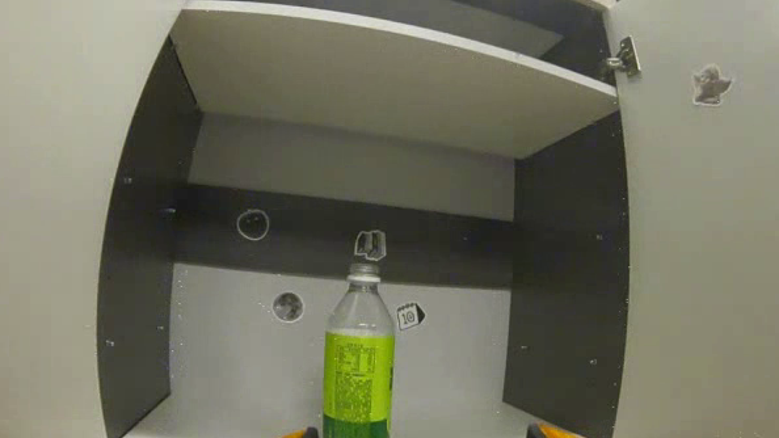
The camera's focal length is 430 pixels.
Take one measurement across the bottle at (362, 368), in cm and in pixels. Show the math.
Actual size: about 5.5 cm
Edge pixels: (324, 366), (392, 370)
Size in pixels = sqrt((392 - 324)^2 + (370 - 366)^2) = 68 px
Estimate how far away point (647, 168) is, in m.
0.38
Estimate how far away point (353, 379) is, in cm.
31.5
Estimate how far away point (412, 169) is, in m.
0.58
